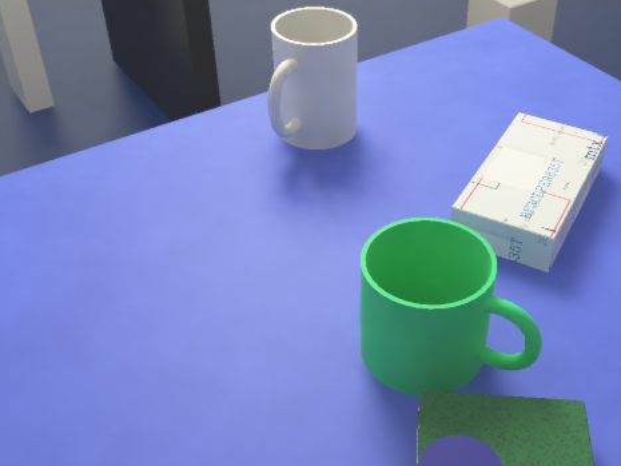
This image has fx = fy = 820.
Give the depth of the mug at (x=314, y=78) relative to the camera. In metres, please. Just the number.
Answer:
0.67
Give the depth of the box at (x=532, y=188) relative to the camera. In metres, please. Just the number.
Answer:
0.61
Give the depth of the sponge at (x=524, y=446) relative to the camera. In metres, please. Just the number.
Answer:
0.44
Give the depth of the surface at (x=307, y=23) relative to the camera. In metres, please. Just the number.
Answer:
0.71
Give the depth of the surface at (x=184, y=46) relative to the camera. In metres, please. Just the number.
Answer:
1.81
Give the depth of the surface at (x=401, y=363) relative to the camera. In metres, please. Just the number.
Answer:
0.49
